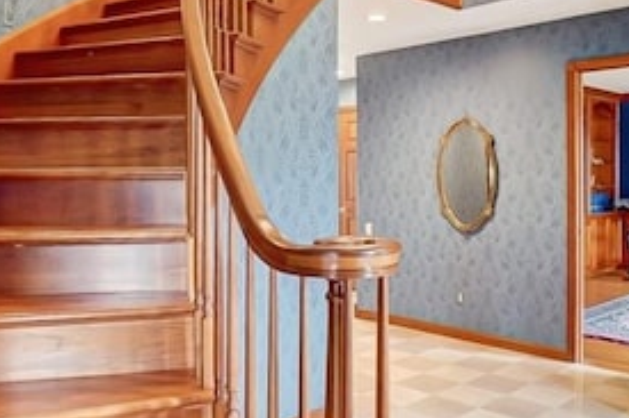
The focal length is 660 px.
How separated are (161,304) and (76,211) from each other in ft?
1.90

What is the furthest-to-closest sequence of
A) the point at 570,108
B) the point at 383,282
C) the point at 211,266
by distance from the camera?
the point at 570,108 → the point at 211,266 → the point at 383,282

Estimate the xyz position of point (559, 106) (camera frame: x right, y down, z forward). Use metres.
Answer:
(1.79, -0.76, 4.80)

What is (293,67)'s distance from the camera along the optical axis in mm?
3442

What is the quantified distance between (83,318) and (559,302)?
12.8 feet

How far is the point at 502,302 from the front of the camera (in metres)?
5.20

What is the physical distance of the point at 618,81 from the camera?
749 centimetres

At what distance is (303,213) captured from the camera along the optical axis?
355cm

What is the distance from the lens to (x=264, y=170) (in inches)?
132

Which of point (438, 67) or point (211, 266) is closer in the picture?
point (211, 266)

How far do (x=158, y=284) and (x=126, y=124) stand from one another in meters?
0.68

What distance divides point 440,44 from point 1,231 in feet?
14.2

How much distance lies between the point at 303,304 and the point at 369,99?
5.04 meters

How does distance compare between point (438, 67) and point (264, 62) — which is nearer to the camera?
point (264, 62)

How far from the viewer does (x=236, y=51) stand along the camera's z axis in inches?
108

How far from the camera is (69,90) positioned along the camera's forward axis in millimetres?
2712

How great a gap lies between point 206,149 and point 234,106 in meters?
1.01

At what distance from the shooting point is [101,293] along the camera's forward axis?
6.62 ft

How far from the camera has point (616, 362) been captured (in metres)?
4.84

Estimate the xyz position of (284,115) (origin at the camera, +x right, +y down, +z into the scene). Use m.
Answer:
(-0.15, -0.49, 3.42)

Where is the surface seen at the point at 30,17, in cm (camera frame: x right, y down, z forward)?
(-135, -92, 313)

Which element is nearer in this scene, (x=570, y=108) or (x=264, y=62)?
(x=264, y=62)

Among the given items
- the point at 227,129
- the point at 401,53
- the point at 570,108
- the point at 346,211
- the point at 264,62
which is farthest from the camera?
the point at 346,211
